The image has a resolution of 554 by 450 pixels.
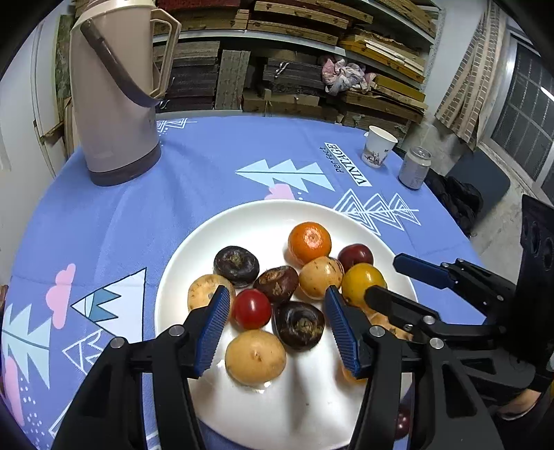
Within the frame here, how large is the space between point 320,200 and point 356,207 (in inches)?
2.50

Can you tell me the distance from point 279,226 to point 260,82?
1.350m

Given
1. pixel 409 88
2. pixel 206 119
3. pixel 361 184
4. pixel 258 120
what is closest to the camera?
pixel 361 184

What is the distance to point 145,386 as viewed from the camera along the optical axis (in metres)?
0.124

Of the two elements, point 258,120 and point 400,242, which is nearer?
point 400,242

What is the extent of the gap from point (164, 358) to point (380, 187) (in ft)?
1.439

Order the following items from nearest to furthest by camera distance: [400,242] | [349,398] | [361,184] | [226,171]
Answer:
[349,398] → [400,242] → [226,171] → [361,184]

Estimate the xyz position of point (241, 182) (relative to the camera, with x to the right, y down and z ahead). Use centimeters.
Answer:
(-5.6, -8.1, 31.9)

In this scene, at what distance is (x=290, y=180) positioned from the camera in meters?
0.346

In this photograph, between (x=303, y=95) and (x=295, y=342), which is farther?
(x=303, y=95)

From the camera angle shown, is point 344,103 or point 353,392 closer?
point 353,392

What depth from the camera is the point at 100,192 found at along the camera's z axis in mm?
261

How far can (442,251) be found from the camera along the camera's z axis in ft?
0.985

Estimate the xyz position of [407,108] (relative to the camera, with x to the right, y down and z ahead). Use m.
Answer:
(0.944, -0.927, 1.129)

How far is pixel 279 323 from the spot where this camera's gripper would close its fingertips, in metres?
0.052

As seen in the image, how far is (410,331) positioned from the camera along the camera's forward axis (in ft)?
0.328

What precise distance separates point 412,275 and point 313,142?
40.2 centimetres

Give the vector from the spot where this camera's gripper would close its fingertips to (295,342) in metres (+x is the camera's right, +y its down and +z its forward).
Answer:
(0.015, 0.053, 0.029)

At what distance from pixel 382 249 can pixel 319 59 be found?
136.1 centimetres

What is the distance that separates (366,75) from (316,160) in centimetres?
118.2

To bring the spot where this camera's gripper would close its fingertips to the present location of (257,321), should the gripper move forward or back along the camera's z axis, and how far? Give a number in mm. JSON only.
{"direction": "forward", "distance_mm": 21}

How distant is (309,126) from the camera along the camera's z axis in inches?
20.91

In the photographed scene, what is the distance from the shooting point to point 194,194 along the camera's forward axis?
0.286 m

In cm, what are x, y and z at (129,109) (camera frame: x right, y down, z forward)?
(-21.9, -18.5, 21.5)

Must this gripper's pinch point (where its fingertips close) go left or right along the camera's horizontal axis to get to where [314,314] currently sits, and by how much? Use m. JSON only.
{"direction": "right", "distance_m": 0.031}

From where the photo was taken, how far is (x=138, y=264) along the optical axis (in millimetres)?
202

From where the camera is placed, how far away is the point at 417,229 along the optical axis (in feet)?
1.071
